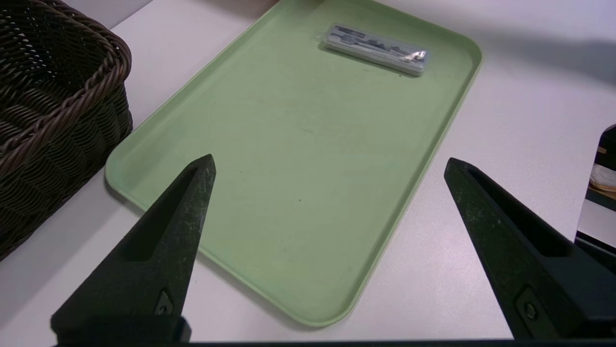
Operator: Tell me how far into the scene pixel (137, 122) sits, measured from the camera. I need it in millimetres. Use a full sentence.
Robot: The distance from the camera to pixel (137, 122) comes out to 338 millimetres.
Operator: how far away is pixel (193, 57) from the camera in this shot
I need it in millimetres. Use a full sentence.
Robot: Measured from the camera, pixel (193, 57) is 384 millimetres away.
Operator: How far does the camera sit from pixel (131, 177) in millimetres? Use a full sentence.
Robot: Pixel (131, 177) is at a depth of 303 millimetres.
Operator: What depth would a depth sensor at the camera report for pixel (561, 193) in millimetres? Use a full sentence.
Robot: The distance from the camera to pixel (561, 193) comes out to 294 millimetres.
